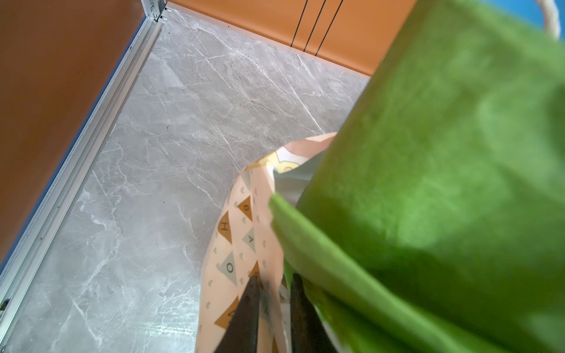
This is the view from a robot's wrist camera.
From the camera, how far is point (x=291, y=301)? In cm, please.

Around 7.6 centimetres.

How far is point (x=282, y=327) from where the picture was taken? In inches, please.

Around 2.9 inches.

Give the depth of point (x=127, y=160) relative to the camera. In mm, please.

Around 314 millimetres.

